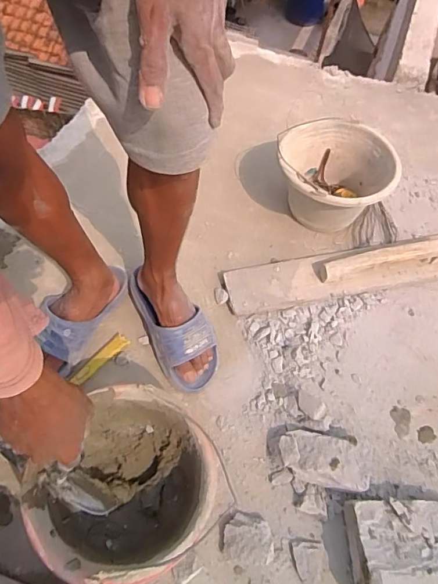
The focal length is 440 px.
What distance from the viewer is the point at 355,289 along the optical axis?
3.078 ft

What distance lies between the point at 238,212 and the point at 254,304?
0.859ft

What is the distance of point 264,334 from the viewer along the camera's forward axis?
0.869 m

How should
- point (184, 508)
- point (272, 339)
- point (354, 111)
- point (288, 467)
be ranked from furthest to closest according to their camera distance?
point (354, 111), point (272, 339), point (288, 467), point (184, 508)

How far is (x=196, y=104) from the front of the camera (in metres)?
0.413

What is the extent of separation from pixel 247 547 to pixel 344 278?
1.728ft

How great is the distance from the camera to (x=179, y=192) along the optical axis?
0.552 metres

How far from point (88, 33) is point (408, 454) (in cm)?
79.9

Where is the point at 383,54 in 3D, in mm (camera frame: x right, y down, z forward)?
(839, -1211, 2232)

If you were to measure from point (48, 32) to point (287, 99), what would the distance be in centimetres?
64.3

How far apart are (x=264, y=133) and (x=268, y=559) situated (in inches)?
38.42

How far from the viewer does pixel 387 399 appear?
0.832m

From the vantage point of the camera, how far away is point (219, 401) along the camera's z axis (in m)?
0.801

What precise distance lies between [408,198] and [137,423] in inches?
33.60

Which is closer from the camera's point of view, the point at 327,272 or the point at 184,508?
the point at 184,508

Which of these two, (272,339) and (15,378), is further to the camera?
(272,339)

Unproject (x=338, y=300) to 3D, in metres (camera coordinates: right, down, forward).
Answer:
(0.251, 0.019, 0.918)

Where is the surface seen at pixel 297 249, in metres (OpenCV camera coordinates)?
(0.178, -0.095, 0.988)

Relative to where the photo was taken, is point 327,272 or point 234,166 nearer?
point 327,272

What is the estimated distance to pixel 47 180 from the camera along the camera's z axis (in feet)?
1.900

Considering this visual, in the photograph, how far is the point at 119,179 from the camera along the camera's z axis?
1080mm

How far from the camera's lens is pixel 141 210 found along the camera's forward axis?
593 mm

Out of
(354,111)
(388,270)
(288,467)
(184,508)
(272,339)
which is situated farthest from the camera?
(354,111)
